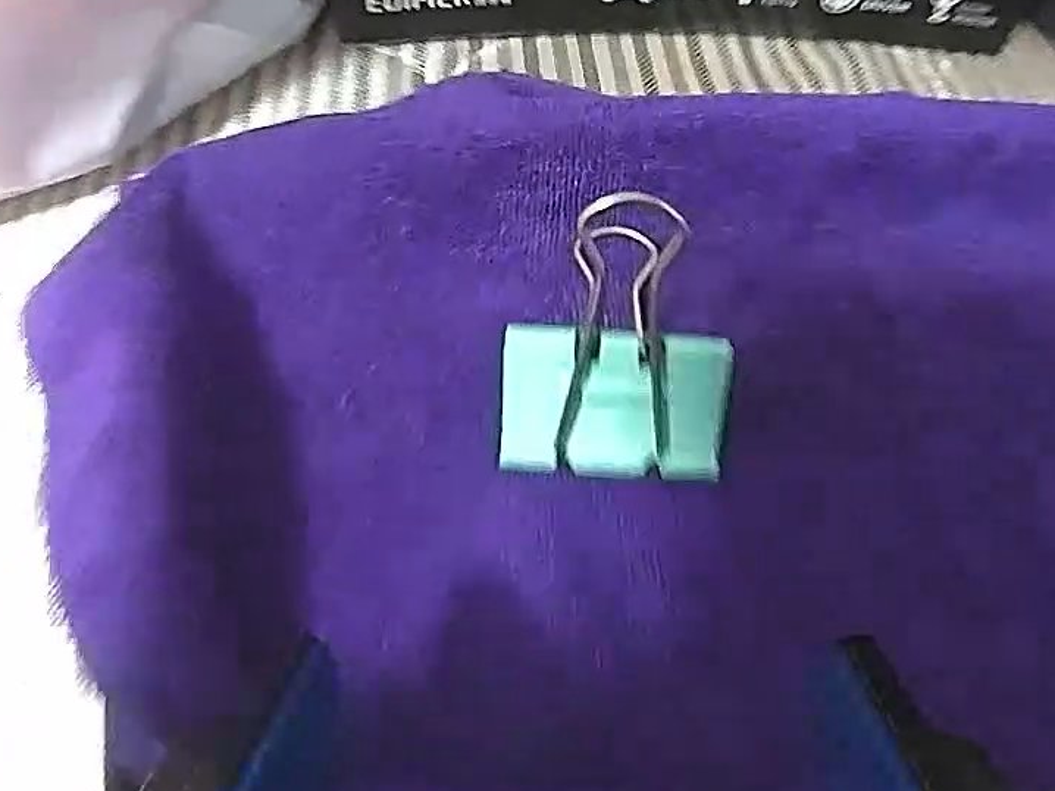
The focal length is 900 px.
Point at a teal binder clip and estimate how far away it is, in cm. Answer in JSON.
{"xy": [603, 402], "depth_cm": 16.2}
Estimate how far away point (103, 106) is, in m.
0.187
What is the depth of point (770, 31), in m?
0.244
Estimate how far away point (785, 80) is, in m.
0.239
